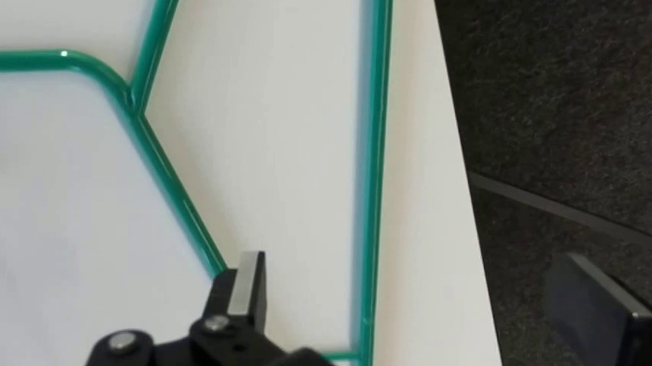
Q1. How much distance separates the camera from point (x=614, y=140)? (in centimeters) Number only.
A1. 114.1

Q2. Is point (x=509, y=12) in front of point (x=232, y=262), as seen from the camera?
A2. no

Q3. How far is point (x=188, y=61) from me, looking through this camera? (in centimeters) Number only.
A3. 24.4

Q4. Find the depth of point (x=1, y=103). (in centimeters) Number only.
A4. 23.8

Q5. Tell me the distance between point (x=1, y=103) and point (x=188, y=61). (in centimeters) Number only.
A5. 9.0

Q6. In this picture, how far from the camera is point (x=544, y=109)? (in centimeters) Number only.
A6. 109.4

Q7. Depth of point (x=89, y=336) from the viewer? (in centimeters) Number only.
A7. 28.2

